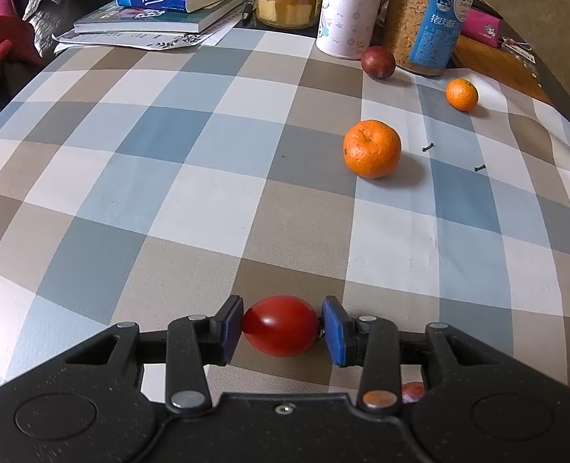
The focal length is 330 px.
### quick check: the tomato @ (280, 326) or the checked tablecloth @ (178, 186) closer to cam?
tomato

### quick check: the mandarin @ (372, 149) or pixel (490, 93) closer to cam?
mandarin @ (372, 149)

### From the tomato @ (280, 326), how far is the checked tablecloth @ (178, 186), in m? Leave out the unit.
0.128

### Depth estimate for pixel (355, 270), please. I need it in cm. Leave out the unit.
19.4

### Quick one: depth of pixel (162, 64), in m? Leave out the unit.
0.306

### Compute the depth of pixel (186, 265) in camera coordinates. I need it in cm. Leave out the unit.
18.6

